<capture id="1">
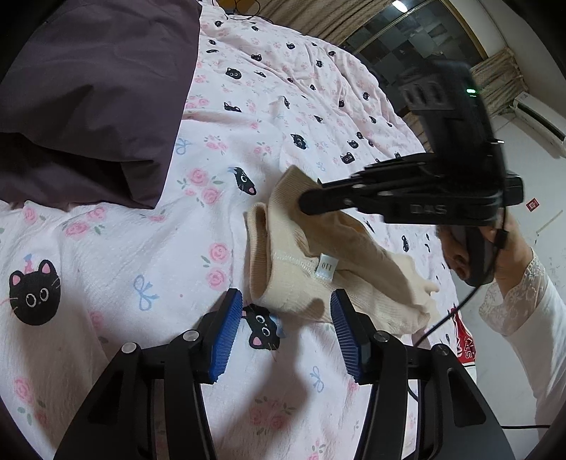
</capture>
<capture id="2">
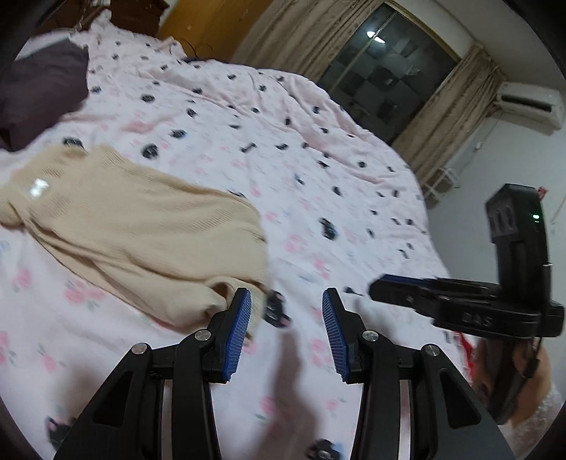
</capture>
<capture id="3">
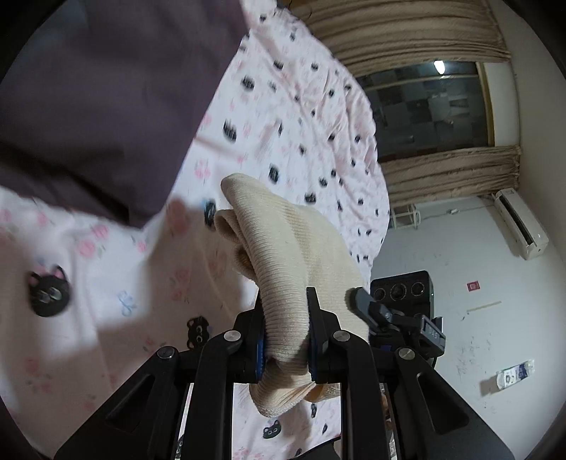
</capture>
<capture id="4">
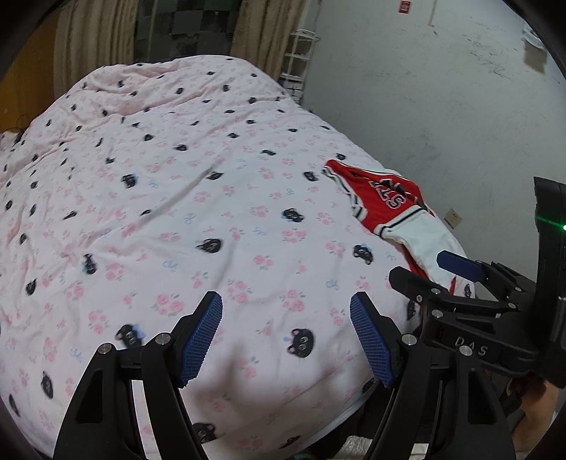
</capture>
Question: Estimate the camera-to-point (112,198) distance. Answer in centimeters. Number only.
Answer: 27.4

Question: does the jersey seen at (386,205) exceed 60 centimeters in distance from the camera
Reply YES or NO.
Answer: NO.

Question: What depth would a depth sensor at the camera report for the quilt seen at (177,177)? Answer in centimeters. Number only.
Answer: 33.9

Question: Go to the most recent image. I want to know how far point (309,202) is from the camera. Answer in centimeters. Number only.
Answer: 35.1

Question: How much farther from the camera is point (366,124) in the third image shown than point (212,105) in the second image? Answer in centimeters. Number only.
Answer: 21.4

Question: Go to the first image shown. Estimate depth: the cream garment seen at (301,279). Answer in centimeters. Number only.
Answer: 13.2

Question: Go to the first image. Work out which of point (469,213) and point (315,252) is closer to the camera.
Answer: point (469,213)

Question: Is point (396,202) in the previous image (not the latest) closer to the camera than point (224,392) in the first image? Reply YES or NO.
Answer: NO.

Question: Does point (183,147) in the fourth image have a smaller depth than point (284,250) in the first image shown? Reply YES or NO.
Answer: NO.

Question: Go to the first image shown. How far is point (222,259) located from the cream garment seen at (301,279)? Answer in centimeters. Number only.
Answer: 4.9

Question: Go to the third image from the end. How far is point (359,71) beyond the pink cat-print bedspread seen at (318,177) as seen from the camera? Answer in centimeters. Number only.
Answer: 100.3

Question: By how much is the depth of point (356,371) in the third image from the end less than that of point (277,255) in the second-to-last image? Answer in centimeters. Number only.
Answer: 4.5

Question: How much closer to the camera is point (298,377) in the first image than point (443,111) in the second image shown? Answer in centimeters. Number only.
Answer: 124.7

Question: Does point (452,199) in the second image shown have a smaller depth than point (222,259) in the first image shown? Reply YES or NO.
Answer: NO.

